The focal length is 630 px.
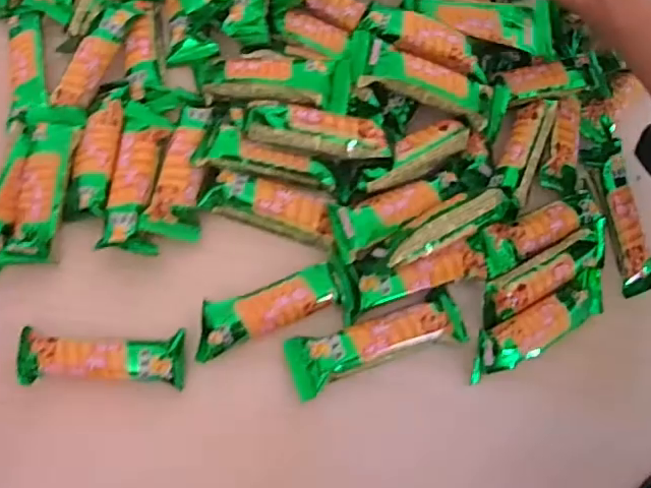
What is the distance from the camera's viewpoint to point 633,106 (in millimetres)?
388

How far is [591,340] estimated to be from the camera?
1.111 ft

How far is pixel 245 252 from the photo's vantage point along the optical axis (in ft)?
1.087

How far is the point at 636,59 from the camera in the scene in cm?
28.4

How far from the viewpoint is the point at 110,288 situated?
31.4cm

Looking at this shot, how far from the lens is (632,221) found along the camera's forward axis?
13.89 inches
